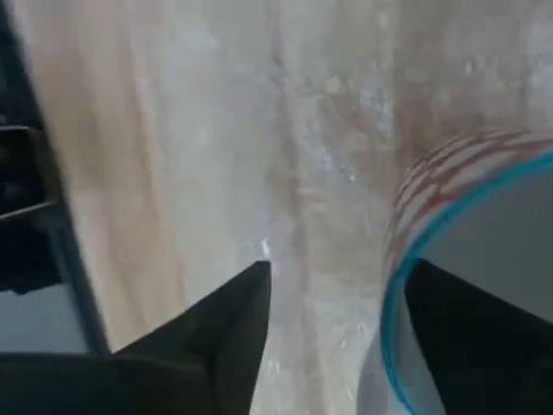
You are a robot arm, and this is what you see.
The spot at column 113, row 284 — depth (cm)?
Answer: 24.0
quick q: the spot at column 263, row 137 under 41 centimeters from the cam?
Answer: yes
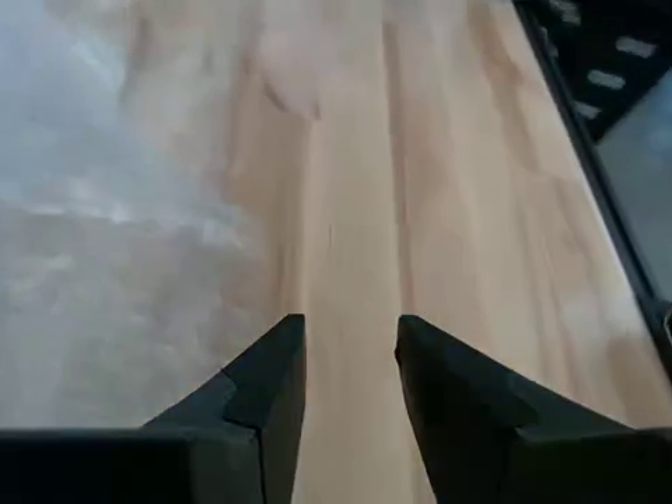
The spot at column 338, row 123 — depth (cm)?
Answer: 26.1
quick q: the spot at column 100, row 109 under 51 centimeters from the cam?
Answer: yes
